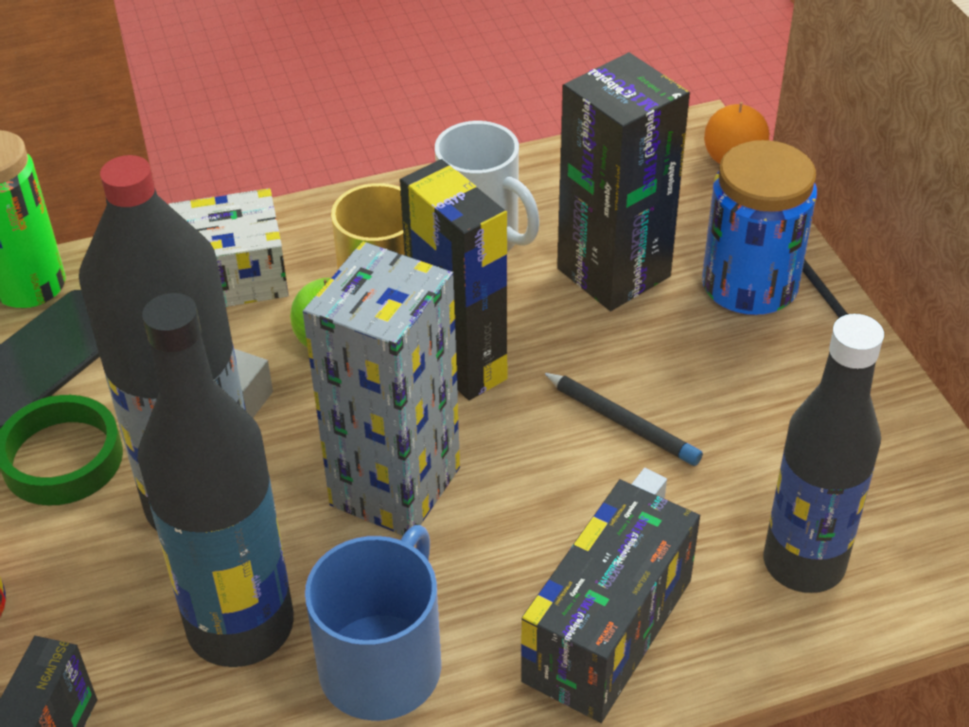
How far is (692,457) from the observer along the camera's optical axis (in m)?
1.133

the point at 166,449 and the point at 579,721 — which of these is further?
the point at 579,721

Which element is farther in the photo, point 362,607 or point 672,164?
point 672,164

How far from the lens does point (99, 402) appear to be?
3.814ft

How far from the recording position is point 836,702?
3.367 feet

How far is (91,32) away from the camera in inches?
92.19

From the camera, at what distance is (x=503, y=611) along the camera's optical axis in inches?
41.38

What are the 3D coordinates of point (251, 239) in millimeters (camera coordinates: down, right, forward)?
(-103, -194, 1242)

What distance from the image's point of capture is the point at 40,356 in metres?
1.221

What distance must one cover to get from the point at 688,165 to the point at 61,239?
1513mm

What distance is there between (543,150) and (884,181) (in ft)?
1.031

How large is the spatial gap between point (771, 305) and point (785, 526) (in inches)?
10.74

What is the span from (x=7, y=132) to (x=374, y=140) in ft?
5.732

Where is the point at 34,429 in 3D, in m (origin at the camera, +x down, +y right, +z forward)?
(0.051, -0.352, 1.170)

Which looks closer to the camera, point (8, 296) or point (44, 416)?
point (44, 416)

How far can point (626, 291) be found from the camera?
1257 mm

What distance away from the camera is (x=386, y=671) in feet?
3.122
